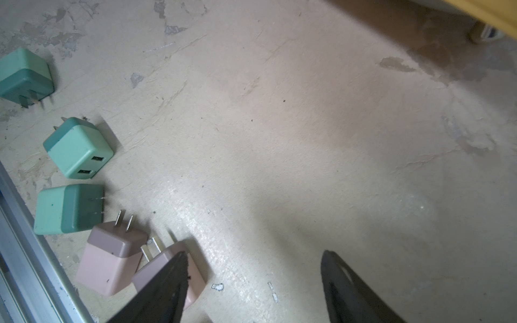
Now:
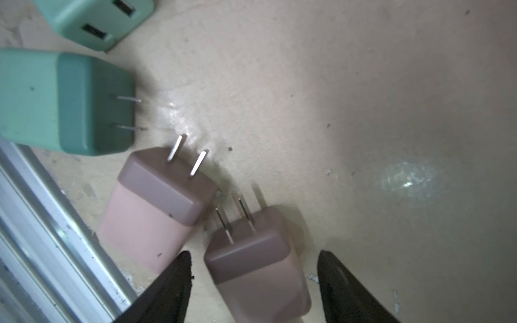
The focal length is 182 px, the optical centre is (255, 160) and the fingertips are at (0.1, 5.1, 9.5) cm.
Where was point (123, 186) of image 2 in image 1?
[89, 243]
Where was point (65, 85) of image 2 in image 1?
[66, 199]
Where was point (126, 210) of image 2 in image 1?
[90, 257]
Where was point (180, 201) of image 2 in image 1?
[118, 244]
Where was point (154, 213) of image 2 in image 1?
[105, 254]
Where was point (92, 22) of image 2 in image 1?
[83, 168]
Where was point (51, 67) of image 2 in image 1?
[62, 192]
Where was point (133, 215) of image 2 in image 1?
[94, 259]
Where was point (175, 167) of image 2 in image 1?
[121, 228]
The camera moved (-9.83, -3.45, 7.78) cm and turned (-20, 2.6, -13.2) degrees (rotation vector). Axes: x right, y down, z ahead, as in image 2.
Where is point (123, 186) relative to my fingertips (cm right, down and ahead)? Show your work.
Match in image 1: (89, 243)
Lens distortion: small, but non-square pixels can throw off triangulation
Depth ~ 8.2 cm
Right of the camera = (x - centre x) * depth / focal length = (123 - 255) * 8.2 / 182 = -5.9 cm
Down from the camera = (y - centre y) * depth / focal length = (186 - 160) * 8.2 / 182 = 1.2 cm
From the fingertips = (right, down, depth) - fingertips = (-5.9, 1.2, 8.2) - (0.1, 5.1, 9.5) = (-6.0, -3.9, -1.3) cm
Between the fingers? no
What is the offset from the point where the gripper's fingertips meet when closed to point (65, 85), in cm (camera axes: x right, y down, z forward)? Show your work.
Match in image 1: (66, 199)
Lens distortion: small, but non-square pixels can throw off triangulation
Depth ~ 7.7 cm
Right of the camera ~ -8.1 cm
Down from the camera ~ -2.9 cm
From the fingertips = (right, down, depth) - fingertips = (-8.1, -2.9, 7.7) - (0.1, 5.1, 9.5) = (-8.2, -8.0, -1.8) cm
Between the fingers? no
